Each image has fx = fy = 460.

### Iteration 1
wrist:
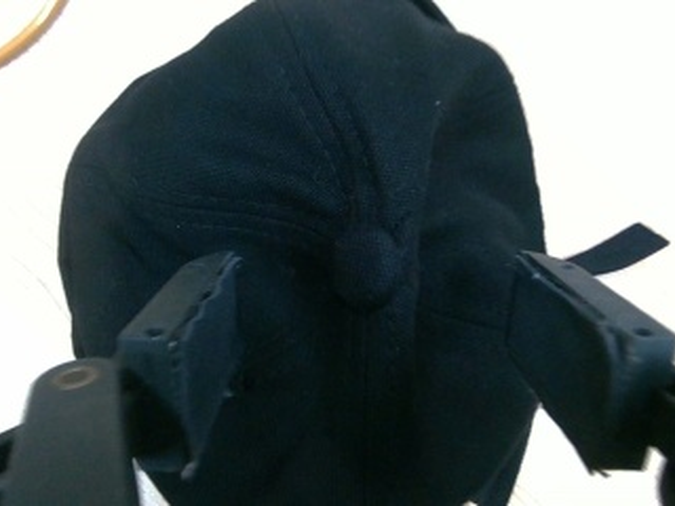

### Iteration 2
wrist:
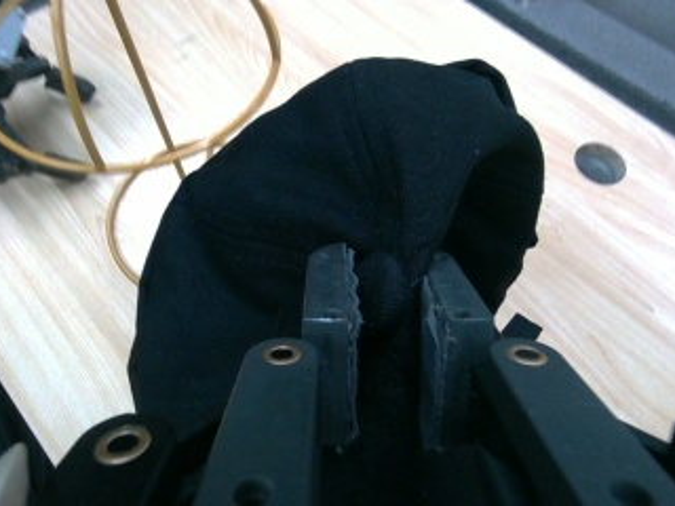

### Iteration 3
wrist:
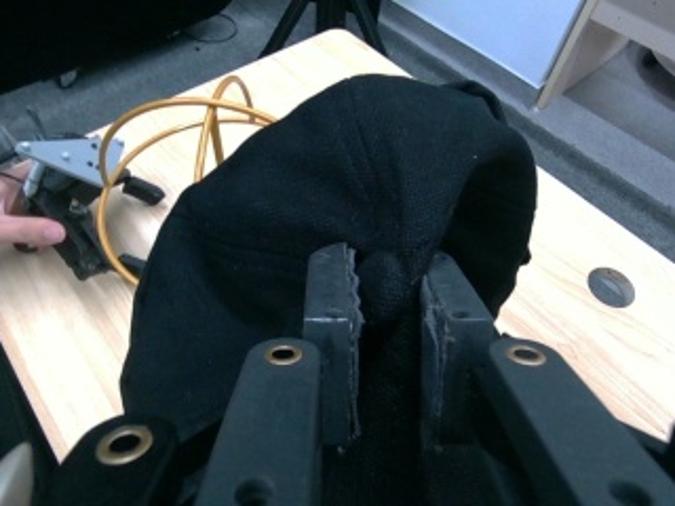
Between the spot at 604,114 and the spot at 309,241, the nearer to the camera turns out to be the spot at 309,241.
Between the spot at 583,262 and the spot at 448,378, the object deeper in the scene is the spot at 583,262.
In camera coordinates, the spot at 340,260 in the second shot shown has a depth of 10.3 centimetres.
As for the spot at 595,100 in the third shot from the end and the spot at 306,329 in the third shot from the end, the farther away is the spot at 595,100 in the third shot from the end.
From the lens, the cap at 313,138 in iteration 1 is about 11.4 centimetres away.
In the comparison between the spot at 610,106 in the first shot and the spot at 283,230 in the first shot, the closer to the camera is the spot at 283,230 in the first shot.
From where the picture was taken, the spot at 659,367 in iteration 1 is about 6.5 centimetres away.
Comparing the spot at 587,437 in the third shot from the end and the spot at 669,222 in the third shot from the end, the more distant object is the spot at 669,222 in the third shot from the end.
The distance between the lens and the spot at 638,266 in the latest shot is 50.5 centimetres.
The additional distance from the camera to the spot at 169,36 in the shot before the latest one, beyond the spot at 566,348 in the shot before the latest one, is 13.9 centimetres.
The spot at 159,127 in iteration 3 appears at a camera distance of 59.9 centimetres.
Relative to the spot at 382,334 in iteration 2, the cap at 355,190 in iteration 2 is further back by 2.1 centimetres.
